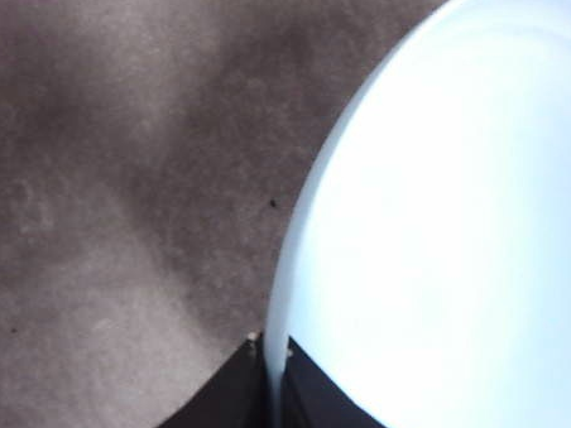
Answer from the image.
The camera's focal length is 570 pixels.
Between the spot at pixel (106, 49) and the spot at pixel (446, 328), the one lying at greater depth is the spot at pixel (106, 49).
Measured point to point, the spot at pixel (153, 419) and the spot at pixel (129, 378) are 1.9 cm apart.
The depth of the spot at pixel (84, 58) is 24.1 cm.
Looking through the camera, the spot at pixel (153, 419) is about 22.7 cm away.
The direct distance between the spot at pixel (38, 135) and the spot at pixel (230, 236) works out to 8.8 cm.
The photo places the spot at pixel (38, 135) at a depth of 23.1 cm.
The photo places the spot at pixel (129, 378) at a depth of 22.6 cm.
